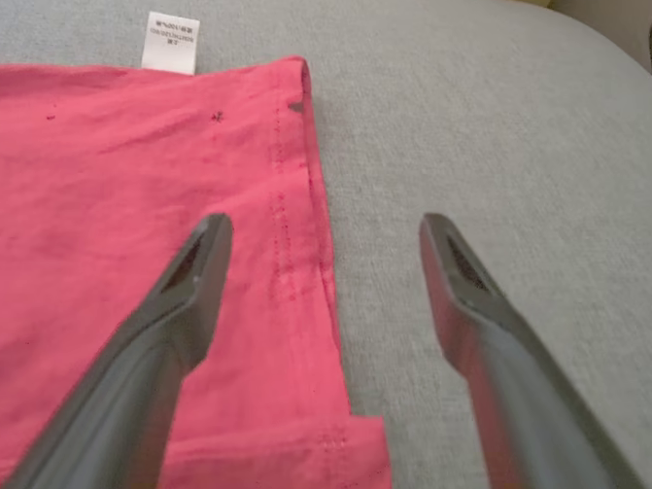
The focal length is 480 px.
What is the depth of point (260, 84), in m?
0.238
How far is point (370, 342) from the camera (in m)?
0.179
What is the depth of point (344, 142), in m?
0.245
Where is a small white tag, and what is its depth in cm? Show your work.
Pixel: (168, 54)
Edge pixels: (145, 39), (195, 46)
Size in the image = sqrt((195 - 145)**2 + (46 - 39)**2) = 50 px
Actual size ~ 2.7 cm
Depth = focal length * actual size / size in the image = 480 * 2.7 / 50 = 25.9 cm
